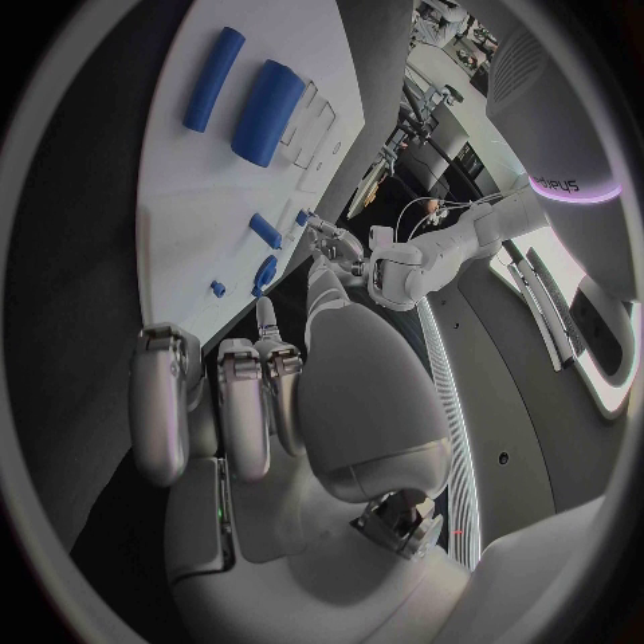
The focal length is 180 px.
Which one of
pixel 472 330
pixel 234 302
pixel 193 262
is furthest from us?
pixel 472 330

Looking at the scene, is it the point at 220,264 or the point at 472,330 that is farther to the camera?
the point at 472,330

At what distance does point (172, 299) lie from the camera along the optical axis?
12.9cm

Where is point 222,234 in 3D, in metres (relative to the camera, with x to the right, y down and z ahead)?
(-0.088, -0.065, 0.150)

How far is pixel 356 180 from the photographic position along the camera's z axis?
0.637 meters

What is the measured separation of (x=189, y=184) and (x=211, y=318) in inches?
6.55

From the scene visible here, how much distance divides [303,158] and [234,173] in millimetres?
95

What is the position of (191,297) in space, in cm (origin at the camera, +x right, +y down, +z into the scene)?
(-12.4, -1.9, 15.5)

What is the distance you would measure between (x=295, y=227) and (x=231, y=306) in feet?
0.590

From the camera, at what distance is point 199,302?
176mm

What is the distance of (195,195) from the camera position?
0.099 metres

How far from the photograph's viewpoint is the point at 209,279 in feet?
0.571

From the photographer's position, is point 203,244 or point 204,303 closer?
point 203,244

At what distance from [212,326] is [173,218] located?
0.592 feet

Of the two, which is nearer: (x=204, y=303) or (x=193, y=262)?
(x=193, y=262)

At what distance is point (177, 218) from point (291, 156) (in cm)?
12.8

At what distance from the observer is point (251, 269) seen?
0.277 m

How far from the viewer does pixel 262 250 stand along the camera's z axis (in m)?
0.271

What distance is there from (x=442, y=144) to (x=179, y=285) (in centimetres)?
197.7

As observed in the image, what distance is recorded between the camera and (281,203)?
23.7cm

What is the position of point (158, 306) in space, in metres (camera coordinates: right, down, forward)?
(-0.128, -0.009, 0.115)

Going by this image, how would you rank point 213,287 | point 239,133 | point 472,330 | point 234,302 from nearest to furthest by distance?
point 239,133, point 213,287, point 234,302, point 472,330

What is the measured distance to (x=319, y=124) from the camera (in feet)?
0.509
